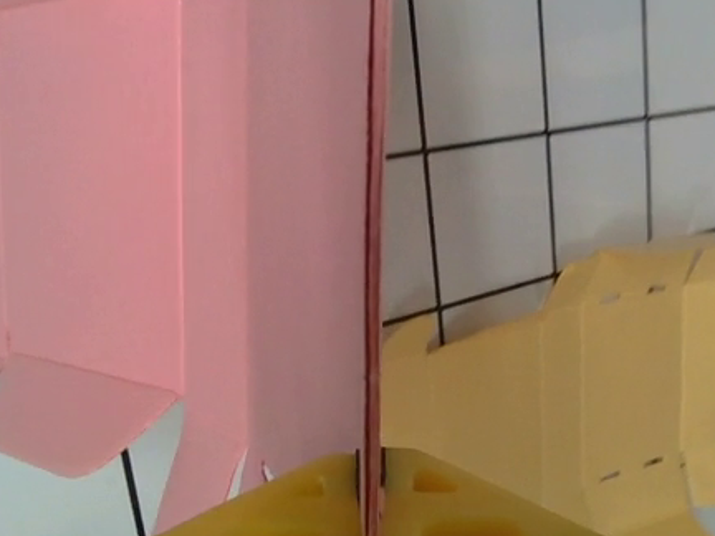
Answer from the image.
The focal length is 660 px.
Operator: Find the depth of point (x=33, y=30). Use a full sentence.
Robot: The camera sees point (x=33, y=30) at a depth of 0.261m.
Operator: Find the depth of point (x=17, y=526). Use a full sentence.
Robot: The camera sees point (x=17, y=526) at a depth of 0.317m.
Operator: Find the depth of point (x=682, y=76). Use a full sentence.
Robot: The camera sees point (x=682, y=76) at a depth of 0.495m.
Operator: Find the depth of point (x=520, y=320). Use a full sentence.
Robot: The camera sees point (x=520, y=320) at a depth of 0.449m.
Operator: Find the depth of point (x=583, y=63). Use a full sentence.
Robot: The camera sees point (x=583, y=63) at a depth of 0.446m.
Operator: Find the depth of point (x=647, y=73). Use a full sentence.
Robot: The camera sees point (x=647, y=73) at a depth of 0.477m.
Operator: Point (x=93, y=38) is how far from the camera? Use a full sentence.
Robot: Along the camera's viewing axis, point (x=93, y=38) is 0.252m out.
